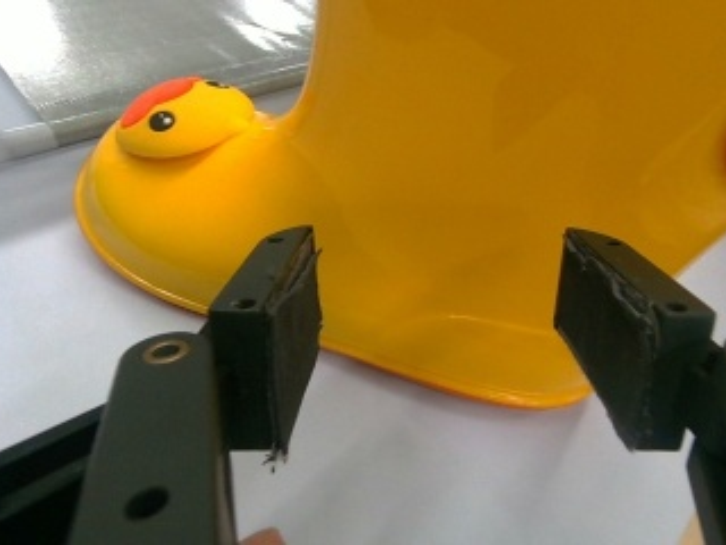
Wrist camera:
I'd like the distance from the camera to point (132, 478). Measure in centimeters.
Roughly 5.4 cm from the viewpoint.
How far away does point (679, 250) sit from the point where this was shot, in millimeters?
143 mm.
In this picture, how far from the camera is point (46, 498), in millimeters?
That's 66 mm.
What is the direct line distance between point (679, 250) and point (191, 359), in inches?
5.6 in or so.
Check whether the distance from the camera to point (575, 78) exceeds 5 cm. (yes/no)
Yes.
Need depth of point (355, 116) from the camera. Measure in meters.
Around 0.144 m.
